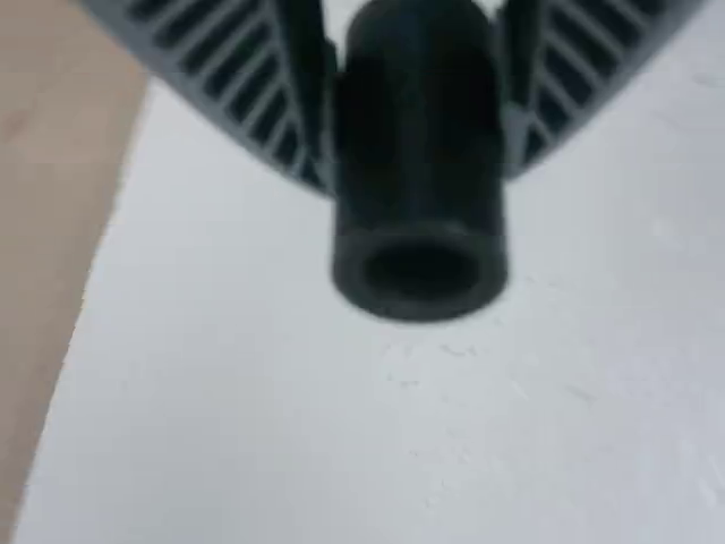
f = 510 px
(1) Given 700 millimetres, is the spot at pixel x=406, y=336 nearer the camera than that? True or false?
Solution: True.
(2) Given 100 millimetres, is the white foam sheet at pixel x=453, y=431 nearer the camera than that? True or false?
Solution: False.
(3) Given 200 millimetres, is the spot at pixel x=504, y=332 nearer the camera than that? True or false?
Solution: False.
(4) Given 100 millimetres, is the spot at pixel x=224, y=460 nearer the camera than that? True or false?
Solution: False.
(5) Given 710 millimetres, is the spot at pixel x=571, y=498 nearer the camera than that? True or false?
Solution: True.
